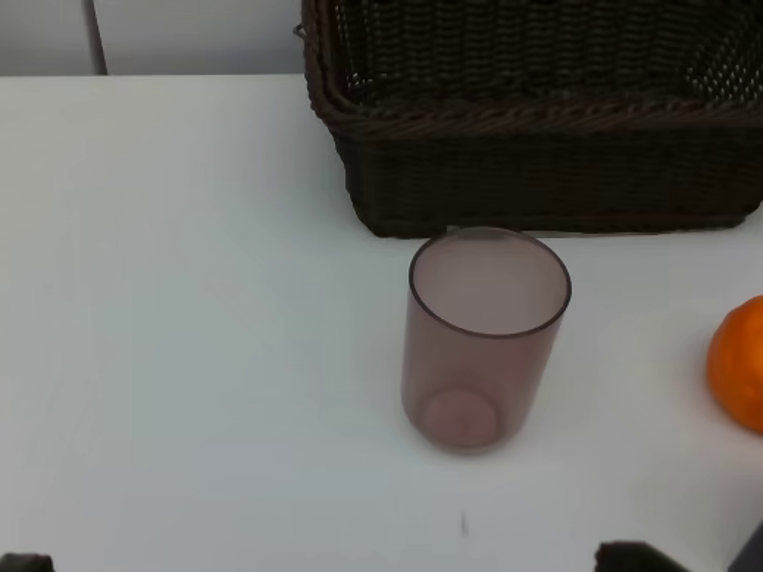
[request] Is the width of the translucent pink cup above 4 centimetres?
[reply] Yes
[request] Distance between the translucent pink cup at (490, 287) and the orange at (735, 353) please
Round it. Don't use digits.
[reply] Thirteen centimetres
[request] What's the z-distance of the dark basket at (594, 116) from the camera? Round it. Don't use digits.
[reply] Forty-five centimetres
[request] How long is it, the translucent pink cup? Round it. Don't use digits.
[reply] Eleven centimetres
